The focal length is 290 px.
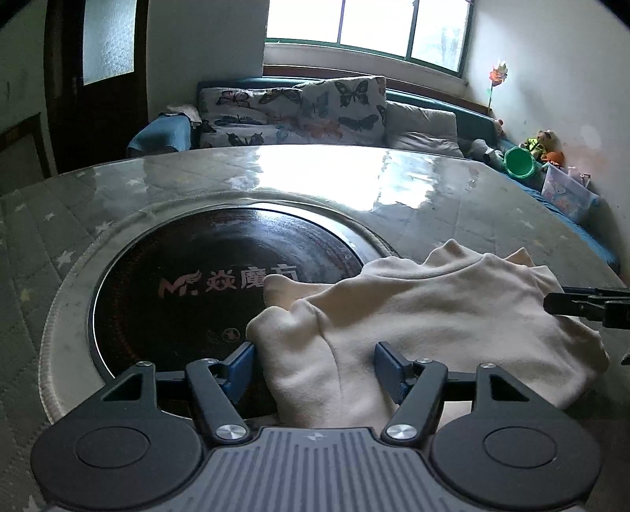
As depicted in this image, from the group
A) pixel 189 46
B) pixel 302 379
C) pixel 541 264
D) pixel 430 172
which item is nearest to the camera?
pixel 302 379

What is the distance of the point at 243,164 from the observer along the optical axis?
0.409 meters

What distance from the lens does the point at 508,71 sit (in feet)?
5.608

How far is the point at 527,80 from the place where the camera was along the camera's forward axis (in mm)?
1561

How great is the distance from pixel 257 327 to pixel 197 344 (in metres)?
0.048

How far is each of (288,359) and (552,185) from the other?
7.049 feet

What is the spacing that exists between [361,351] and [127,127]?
2.335m

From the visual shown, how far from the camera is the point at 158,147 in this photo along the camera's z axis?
38.22 inches

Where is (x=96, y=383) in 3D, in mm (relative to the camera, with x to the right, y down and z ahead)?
(-141, 67, 138)

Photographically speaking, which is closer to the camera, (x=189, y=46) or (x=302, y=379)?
(x=302, y=379)

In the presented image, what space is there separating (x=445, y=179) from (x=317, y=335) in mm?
423

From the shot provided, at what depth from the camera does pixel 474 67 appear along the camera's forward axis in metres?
2.100

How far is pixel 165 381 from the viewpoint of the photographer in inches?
3.33

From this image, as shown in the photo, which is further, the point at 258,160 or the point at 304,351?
the point at 258,160

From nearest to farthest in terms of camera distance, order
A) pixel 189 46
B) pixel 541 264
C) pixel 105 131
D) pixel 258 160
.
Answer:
pixel 541 264, pixel 258 160, pixel 189 46, pixel 105 131

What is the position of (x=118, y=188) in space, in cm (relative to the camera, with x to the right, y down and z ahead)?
(-28.0, -12.6, 32.9)

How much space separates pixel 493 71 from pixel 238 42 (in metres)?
2.020

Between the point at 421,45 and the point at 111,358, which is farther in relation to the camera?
the point at 421,45

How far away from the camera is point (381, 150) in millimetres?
534

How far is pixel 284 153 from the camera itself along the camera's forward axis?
1.502 feet

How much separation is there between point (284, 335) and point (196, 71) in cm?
199.0

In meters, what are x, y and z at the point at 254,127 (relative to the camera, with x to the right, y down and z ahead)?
(-0.345, -0.825, 1.438)

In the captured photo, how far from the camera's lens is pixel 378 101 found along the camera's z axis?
1.606 m
